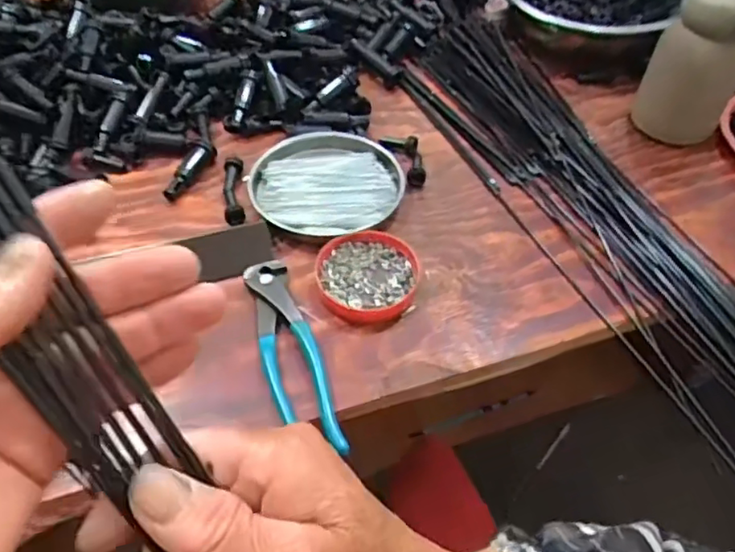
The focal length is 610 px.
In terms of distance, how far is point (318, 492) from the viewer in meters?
0.195

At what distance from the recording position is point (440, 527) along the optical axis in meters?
0.607

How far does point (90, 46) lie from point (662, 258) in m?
0.587

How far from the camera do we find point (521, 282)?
494mm

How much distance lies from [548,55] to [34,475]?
703mm

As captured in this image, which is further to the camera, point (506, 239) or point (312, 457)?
point (506, 239)

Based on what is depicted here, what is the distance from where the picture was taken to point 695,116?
0.607m

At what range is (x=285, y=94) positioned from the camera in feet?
2.053

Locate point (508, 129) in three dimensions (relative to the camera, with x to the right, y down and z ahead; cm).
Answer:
(14.3, -14.9, 61.5)

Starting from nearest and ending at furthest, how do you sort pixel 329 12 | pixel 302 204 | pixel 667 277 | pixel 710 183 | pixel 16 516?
pixel 16 516 → pixel 667 277 → pixel 302 204 → pixel 710 183 → pixel 329 12

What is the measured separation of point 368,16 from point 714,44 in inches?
14.90

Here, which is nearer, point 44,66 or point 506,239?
point 506,239

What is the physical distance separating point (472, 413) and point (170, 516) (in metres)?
1.165

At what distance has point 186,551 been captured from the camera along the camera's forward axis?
18.6 centimetres

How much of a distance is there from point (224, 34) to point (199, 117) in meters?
0.117

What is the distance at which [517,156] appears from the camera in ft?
1.957

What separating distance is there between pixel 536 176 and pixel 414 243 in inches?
5.90

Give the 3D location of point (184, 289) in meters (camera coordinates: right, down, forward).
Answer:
(-0.063, 0.005, 0.210)

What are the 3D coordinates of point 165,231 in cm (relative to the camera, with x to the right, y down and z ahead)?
(-17.8, -3.9, 53.4)

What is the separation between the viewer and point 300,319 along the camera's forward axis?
447 mm

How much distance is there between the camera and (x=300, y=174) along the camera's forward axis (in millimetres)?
568

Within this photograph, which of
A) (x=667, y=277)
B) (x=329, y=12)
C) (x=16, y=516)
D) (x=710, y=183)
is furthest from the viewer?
(x=329, y=12)
